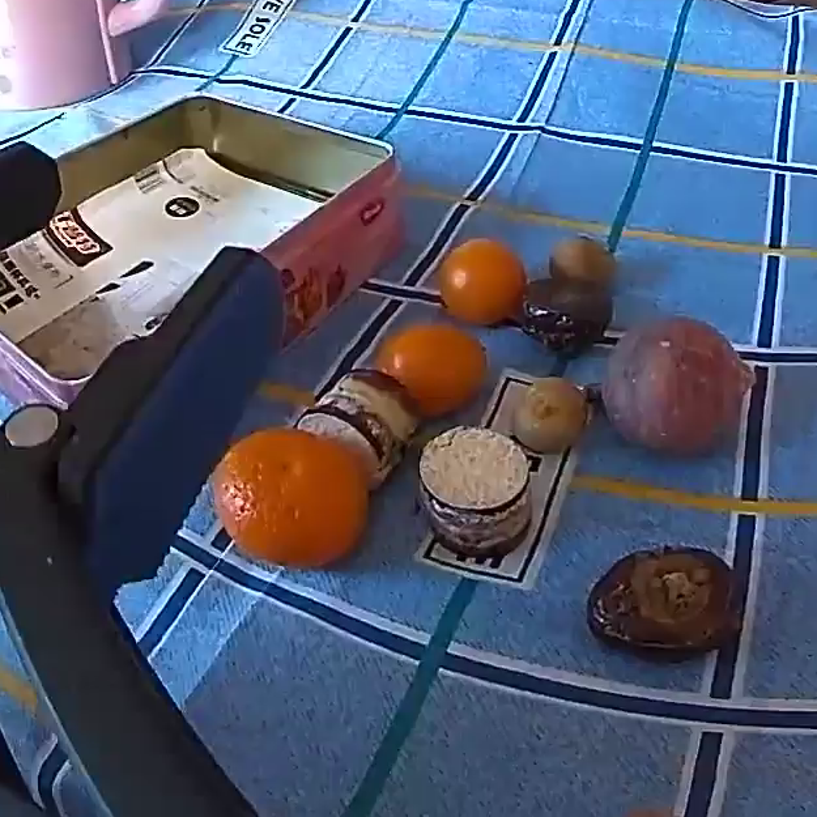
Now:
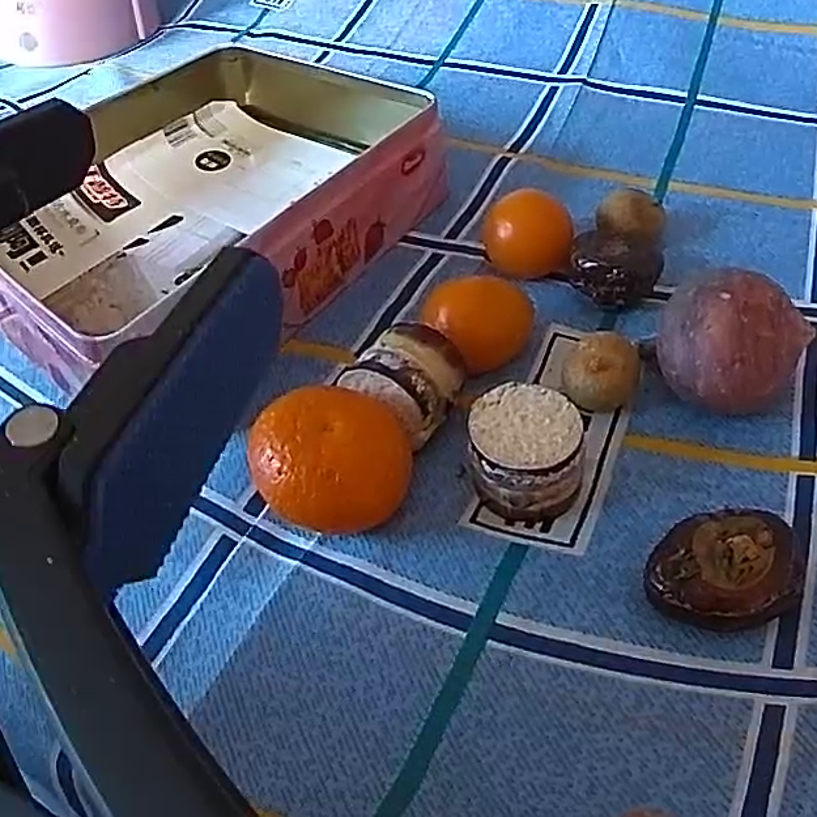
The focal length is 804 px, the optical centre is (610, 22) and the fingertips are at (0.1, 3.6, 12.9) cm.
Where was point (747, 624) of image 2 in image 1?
[684, 655]
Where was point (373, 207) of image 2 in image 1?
[334, 254]
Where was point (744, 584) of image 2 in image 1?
[680, 619]
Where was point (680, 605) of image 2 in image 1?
[620, 637]
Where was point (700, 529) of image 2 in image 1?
[639, 566]
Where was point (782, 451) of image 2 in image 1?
[724, 492]
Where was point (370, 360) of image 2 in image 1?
[329, 404]
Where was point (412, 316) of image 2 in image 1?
[369, 363]
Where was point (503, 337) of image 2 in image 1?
[455, 383]
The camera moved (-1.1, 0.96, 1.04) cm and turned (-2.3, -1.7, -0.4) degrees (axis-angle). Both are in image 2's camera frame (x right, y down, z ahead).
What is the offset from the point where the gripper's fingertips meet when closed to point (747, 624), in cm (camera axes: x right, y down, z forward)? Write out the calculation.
Match in image 1: (684, 655)
Lens distortion: too large to triangulate
Estimated depth ≈ 15.9 cm
Right of the camera ≈ 3.4 cm
Down from the camera ≈ 15.2 cm
From the fingertips = (right, down, depth) - fingertips = (3.4, 15.2, 15.9) - (0.1, 3.6, 12.9) = (3.3, 11.6, 3.0) cm
Between the fingers? no
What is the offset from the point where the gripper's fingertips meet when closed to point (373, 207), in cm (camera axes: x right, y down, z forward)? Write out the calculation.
Match in image 1: (334, 254)
Lens distortion: too large to triangulate
Estimated depth ≈ 30.6 cm
Right of the camera ≈ -9.5 cm
Down from the camera ≈ 7.4 cm
From the fingertips = (right, down, depth) - fingertips = (-9.5, 7.4, 30.6) - (0.1, 3.6, 12.9) = (-9.6, 3.8, 17.7) cm
Between the fingers? no
